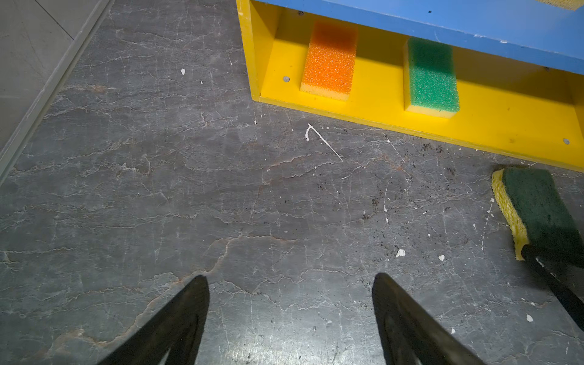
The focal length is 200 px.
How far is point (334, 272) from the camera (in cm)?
23.8
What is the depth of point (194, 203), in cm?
25.0
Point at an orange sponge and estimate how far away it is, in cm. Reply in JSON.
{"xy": [330, 61], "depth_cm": 28.8}
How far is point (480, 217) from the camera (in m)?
0.27
